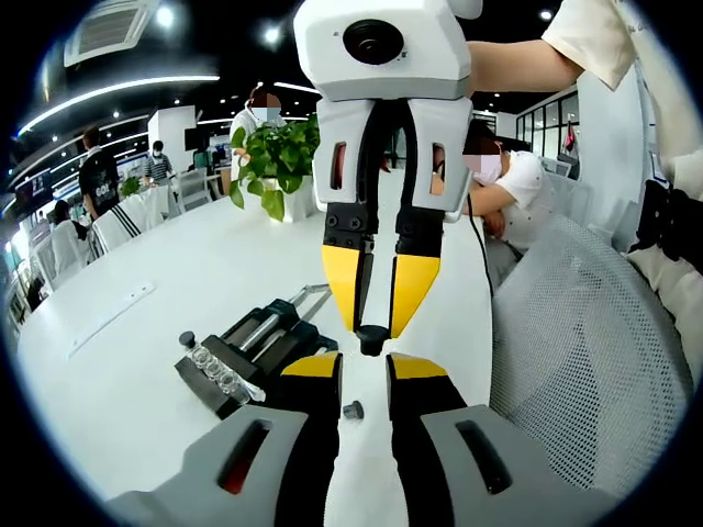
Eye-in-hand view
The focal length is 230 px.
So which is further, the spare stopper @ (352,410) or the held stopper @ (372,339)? the spare stopper
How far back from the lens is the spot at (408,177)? 11.3 cm
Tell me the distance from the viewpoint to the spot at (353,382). 21.0 cm
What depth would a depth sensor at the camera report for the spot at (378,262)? 42.4 cm
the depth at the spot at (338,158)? 12.0 cm
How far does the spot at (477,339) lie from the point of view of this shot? 24.8 cm
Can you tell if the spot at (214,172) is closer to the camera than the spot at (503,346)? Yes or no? no
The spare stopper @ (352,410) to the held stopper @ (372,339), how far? 10.6 cm
